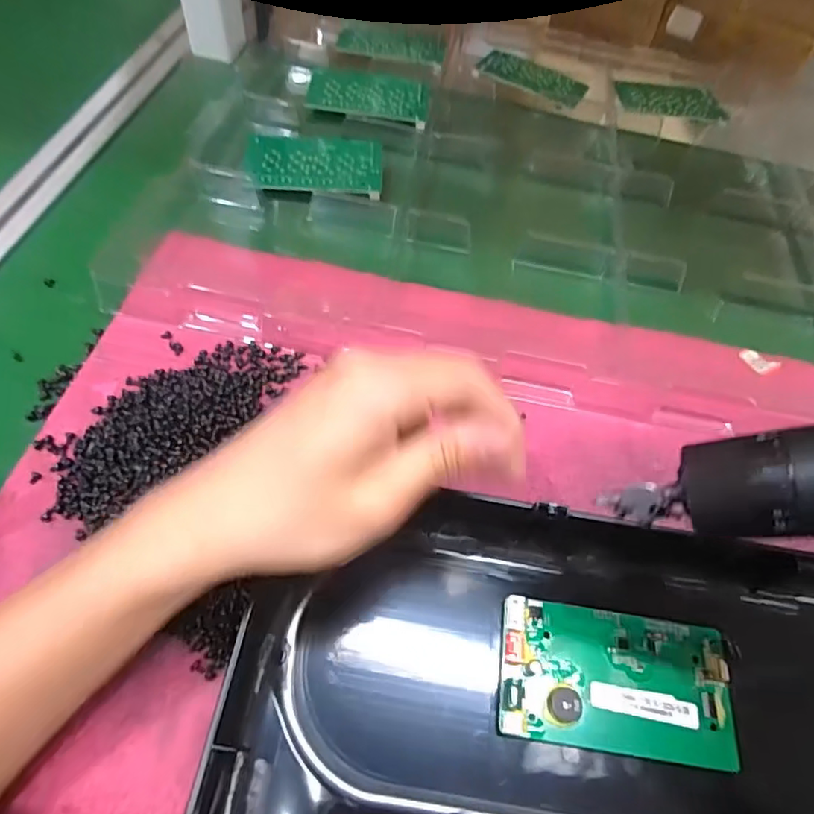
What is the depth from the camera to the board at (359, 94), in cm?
49.5
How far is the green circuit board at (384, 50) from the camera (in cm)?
55.6
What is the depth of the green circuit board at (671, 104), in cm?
54.6
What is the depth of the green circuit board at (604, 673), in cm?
26.2
